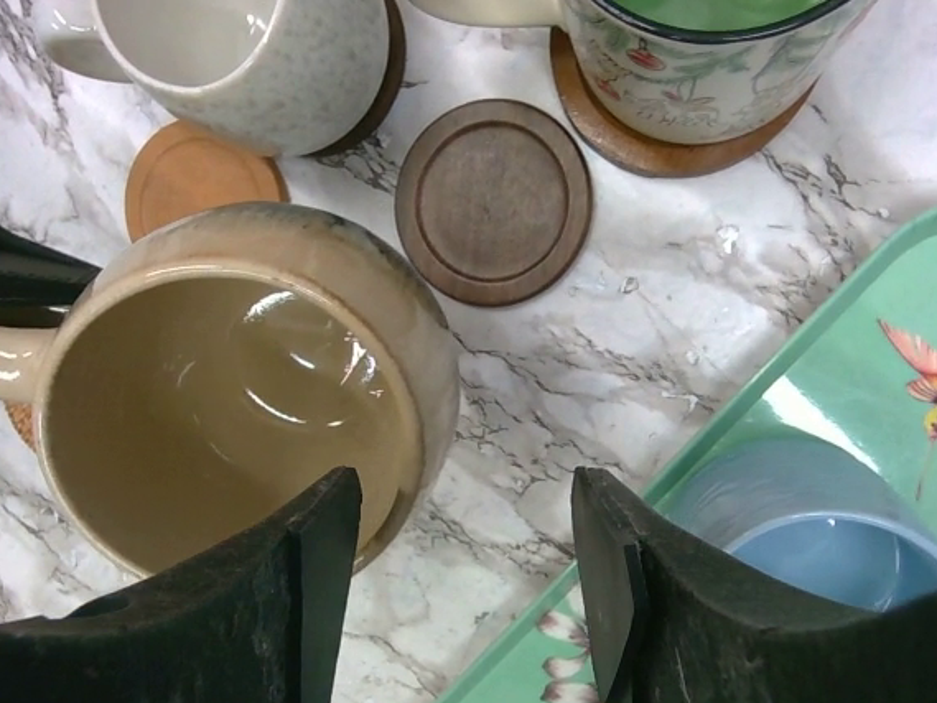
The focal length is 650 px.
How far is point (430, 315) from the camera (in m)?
0.155
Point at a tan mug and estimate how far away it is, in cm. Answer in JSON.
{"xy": [259, 349], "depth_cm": 18.6}
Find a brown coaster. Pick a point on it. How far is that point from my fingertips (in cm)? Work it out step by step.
Where the fingertips would meet: pixel (465, 477), depth: about 14.9 cm
Brown coaster: pixel (494, 185), depth: about 28.6 cm
Forward = object depth - fingertip depth = 28.6 - 14.9 = 13.7 cm
Right of the fingertips: about 0.6 cm
Down from the fingertips: about -11.2 cm
Straight-line distance = sqrt(forward^2 + right^2 + down^2) = sqrt(13.7^2 + 0.6^2 + (-11.2)^2) = 17.7 cm
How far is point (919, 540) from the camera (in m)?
0.189
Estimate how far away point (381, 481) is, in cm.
17.1
